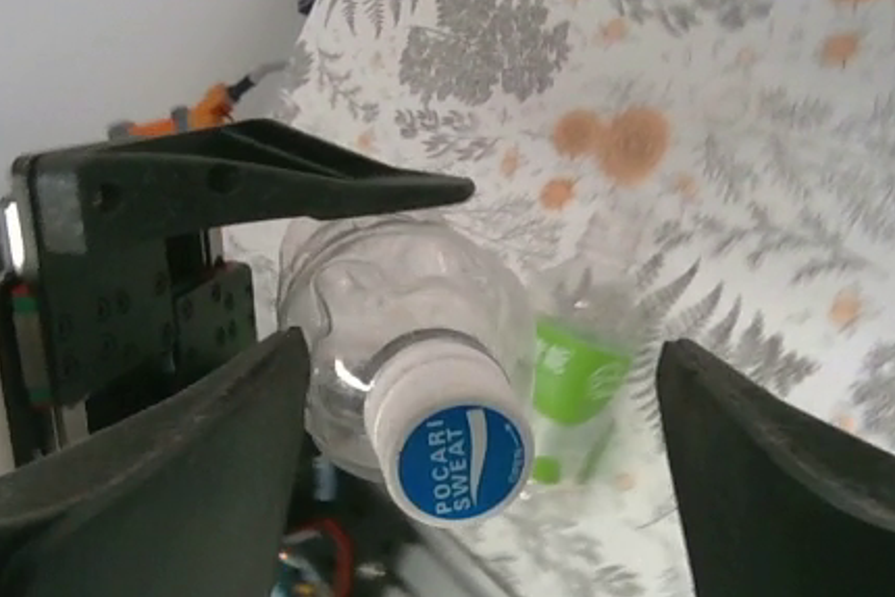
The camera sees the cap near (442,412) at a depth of 151 millimetres.
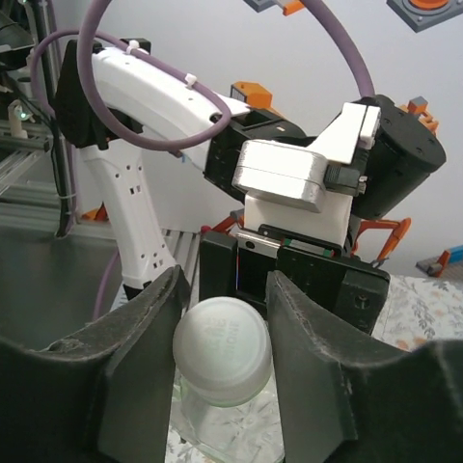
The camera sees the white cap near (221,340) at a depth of 119 millimetres.
